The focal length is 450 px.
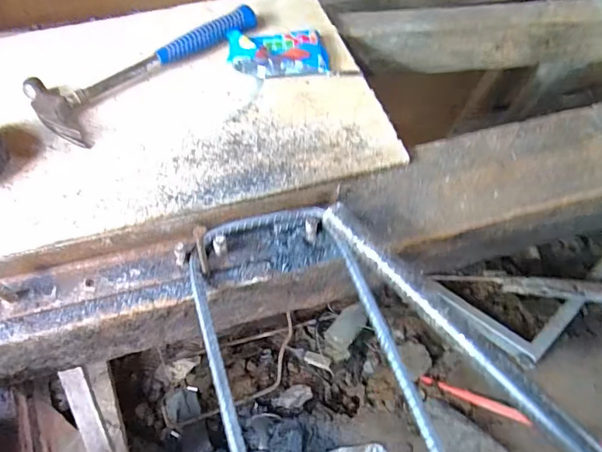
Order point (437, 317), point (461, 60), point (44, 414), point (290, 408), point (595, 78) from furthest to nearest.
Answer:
point (595, 78), point (290, 408), point (461, 60), point (44, 414), point (437, 317)

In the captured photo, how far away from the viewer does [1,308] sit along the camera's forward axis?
34.8 cm

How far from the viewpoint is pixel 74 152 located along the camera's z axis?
42.5 cm

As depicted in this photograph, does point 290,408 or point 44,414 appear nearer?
point 44,414

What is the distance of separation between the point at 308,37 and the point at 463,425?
972 mm

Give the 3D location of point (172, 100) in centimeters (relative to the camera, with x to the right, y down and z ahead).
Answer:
(-13.7, -13.3, 47.0)

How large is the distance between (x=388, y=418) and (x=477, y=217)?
82.6cm

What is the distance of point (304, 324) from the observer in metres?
1.272

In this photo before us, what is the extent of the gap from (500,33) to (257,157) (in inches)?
15.67

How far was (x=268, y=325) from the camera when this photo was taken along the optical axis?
49.60 inches

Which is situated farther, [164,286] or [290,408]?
[290,408]

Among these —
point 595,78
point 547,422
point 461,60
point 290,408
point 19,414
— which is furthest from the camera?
point 595,78

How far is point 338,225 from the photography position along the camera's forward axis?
0.377m

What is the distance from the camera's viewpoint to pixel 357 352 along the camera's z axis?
121.8 centimetres

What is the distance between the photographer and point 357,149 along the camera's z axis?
1.496ft

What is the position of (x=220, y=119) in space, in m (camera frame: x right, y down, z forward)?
(-0.084, -0.110, 0.460)

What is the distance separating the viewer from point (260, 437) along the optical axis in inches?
42.52

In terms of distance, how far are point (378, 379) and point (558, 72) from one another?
2.755ft

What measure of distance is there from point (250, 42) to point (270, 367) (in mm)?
930

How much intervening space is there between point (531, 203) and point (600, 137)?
129 millimetres

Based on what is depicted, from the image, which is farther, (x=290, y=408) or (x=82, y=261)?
(x=290, y=408)

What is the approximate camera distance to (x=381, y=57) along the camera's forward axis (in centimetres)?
60.0

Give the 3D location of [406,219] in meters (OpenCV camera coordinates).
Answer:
(0.098, -0.006, 0.429)
